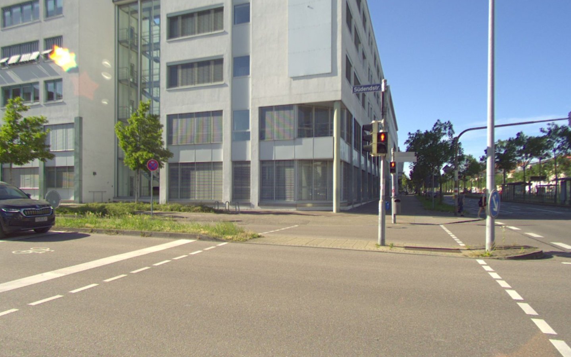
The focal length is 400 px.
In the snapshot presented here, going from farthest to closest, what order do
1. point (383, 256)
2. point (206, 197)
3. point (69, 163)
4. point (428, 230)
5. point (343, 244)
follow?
point (69, 163)
point (206, 197)
point (428, 230)
point (343, 244)
point (383, 256)

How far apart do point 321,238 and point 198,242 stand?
12.8 feet

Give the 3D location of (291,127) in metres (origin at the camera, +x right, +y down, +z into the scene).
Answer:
(0.37, -3.21, 26.10)

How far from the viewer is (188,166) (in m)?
30.2

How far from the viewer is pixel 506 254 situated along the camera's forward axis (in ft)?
29.9

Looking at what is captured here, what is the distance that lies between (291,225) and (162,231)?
25.8ft

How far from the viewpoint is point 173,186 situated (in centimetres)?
2857

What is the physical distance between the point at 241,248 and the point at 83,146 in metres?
27.1

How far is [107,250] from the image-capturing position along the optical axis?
912cm

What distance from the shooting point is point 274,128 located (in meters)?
26.3

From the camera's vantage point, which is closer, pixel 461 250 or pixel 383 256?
pixel 383 256

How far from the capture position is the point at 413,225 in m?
19.0

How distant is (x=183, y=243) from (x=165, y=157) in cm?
1495

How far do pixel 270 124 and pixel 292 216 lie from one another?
729cm

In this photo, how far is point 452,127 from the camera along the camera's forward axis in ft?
118

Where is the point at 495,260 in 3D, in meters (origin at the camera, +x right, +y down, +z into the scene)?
(4.30, 1.66, 8.67)

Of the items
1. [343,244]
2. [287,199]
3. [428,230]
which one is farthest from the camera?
[287,199]

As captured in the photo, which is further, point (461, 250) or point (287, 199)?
point (287, 199)

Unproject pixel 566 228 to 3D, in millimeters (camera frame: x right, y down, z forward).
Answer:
(11379, 1983, 17567)

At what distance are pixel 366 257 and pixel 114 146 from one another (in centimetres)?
3186

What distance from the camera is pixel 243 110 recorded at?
88.7 feet

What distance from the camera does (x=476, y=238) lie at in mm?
13150

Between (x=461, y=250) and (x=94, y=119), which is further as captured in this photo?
(x=94, y=119)
